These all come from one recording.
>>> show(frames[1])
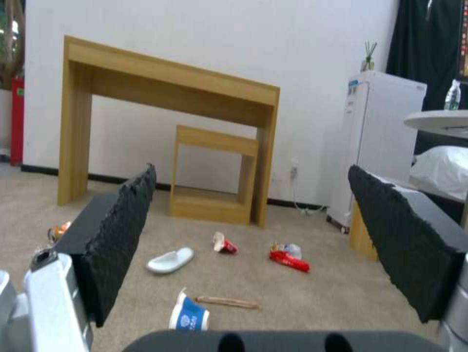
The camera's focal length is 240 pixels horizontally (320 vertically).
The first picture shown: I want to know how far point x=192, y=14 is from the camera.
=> around 2.0 m
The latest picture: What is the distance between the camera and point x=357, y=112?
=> around 1.9 m
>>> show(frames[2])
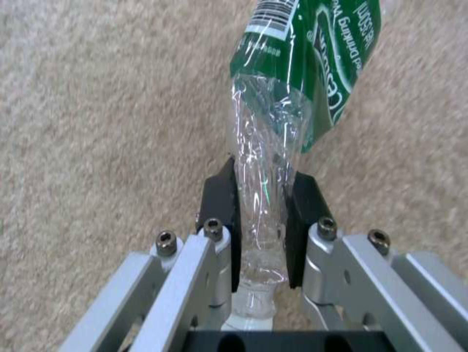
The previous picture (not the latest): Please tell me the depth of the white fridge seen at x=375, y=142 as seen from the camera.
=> around 1.8 m
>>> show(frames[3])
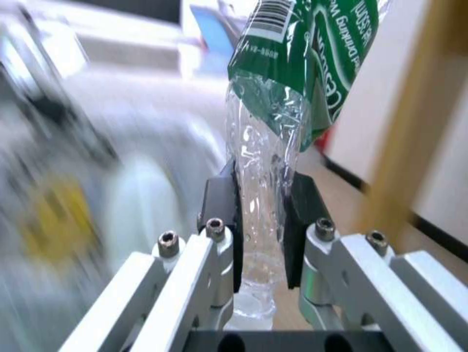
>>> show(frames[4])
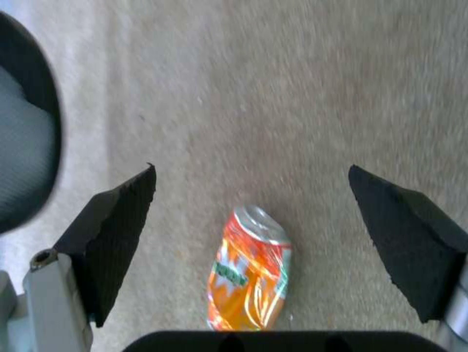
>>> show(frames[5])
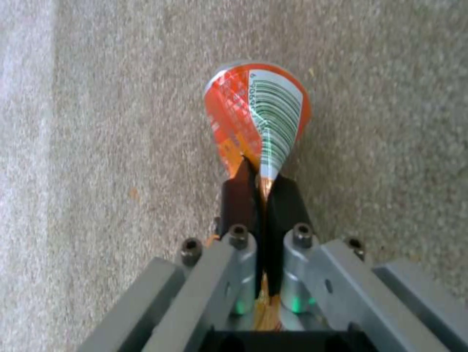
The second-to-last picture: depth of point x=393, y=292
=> around 0.2 m
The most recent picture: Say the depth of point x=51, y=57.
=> around 0.3 m
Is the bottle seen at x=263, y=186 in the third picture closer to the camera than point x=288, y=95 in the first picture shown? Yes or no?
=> yes
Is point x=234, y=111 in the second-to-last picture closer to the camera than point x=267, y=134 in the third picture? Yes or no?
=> no
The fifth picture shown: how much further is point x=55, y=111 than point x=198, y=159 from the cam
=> around 0.1 m
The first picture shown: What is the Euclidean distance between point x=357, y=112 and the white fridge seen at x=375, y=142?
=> around 0.2 m
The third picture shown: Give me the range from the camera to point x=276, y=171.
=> around 0.1 m
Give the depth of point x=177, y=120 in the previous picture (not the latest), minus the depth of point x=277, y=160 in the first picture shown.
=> -2.0 m
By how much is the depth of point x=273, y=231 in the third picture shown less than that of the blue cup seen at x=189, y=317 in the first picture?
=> 0.6 m
